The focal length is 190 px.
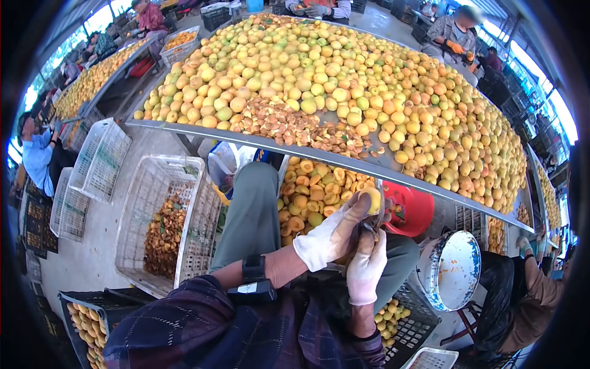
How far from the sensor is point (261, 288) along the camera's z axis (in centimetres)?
22.9

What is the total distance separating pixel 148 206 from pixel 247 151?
0.559 meters

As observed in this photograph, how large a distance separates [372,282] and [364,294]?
0.023 meters

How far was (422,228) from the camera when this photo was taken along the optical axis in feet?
2.271

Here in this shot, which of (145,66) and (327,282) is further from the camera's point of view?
(145,66)

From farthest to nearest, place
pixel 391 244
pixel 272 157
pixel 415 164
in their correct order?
1. pixel 272 157
2. pixel 415 164
3. pixel 391 244

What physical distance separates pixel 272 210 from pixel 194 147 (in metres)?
0.623

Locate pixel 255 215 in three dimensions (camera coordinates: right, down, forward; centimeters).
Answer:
(-8.5, 6.2, 41.0)

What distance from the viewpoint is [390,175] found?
1.435 feet

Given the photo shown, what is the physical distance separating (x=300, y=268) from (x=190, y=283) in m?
0.172

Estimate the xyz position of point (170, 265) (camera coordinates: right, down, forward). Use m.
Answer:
(-0.565, 0.358, 0.674)

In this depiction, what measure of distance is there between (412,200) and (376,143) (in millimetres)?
544

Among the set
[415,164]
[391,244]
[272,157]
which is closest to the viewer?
[391,244]

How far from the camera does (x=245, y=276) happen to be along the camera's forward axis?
0.862ft

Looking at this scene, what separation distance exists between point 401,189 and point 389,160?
499 millimetres

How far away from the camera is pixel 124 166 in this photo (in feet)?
3.033

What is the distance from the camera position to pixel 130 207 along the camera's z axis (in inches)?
22.39

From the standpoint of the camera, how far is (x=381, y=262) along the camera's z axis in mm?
262

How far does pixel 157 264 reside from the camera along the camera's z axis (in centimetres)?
65.5

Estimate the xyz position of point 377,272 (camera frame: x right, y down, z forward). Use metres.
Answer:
(0.132, 0.135, 0.257)

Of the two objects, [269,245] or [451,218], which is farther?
[451,218]

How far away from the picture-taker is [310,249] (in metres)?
0.271

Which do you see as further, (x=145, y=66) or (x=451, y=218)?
(x=145, y=66)
